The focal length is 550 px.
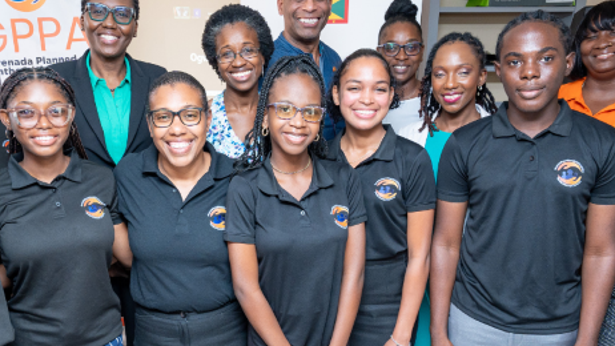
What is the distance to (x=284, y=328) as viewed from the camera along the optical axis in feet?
5.62

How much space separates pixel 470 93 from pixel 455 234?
0.62 metres

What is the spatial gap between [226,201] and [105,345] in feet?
2.05

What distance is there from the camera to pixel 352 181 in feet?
5.92

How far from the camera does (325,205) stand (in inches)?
67.9

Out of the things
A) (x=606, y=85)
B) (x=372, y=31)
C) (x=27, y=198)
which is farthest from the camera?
(x=372, y=31)

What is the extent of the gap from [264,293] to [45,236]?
68 cm

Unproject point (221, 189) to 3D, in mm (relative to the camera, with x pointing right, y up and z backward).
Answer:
(-285, -57, -1791)

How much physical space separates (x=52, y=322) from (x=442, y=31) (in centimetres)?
455

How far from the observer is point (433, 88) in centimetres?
231

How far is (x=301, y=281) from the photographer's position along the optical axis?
1.68m

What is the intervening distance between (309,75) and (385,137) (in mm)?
339

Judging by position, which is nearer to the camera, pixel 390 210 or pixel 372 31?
pixel 390 210

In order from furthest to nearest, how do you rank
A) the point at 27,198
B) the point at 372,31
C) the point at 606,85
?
1. the point at 372,31
2. the point at 606,85
3. the point at 27,198

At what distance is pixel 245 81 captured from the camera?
2.14 metres

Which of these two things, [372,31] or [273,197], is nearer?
[273,197]

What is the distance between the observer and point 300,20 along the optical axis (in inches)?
102

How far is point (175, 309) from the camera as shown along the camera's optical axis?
5.54 ft

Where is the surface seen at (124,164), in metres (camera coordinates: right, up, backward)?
(-0.62, 0.03, -1.84)

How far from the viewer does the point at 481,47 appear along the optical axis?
7.66 feet

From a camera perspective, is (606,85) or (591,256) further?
(606,85)

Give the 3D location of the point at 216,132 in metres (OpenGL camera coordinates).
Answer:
(-0.36, 0.15, -2.15)

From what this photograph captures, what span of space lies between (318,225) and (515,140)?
0.70 m
